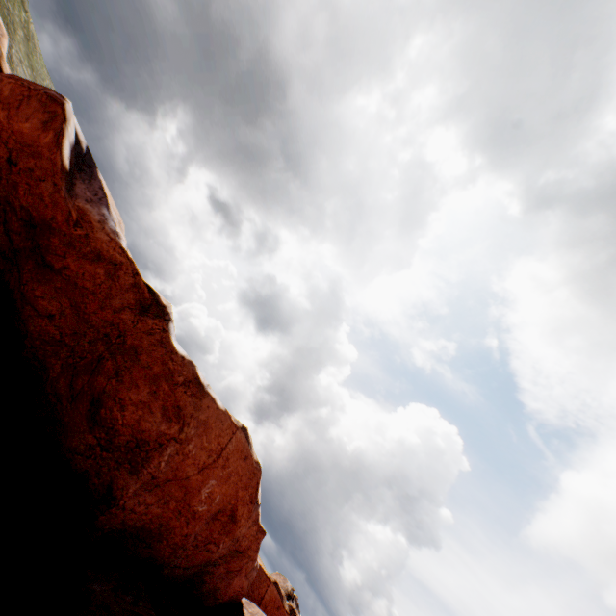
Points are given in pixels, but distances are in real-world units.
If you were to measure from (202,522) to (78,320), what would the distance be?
46.6 feet

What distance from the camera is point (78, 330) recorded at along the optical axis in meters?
15.3

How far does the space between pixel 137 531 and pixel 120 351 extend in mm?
10540

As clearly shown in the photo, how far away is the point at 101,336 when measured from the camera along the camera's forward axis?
15.4 metres

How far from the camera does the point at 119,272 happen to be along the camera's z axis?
595 inches

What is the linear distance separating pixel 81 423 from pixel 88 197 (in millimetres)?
11080

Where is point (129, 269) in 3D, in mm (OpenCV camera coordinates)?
(-8736, -1907, 15070)

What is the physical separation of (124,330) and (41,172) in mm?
7905

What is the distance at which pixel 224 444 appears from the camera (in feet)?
58.6

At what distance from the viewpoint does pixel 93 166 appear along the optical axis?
15.9 meters

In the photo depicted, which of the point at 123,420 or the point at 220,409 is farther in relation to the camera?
the point at 220,409

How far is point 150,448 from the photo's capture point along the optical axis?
1542 centimetres

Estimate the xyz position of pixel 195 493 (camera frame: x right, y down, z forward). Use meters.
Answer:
(-6.45, 10.66, 17.72)

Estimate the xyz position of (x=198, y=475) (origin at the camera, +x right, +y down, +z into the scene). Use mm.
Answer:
(-6196, 9526, 17469)

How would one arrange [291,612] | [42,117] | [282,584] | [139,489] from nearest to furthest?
[42,117] < [139,489] < [291,612] < [282,584]

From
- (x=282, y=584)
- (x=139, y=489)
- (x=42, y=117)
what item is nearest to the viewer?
(x=42, y=117)

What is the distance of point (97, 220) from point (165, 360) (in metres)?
7.42

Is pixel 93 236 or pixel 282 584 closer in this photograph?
pixel 93 236

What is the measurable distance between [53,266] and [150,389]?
7.33 metres

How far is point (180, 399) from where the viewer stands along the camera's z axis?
617 inches

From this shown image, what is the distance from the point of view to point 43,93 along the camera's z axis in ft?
45.4

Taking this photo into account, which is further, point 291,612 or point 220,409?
point 291,612

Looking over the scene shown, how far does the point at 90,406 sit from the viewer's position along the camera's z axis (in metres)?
15.2
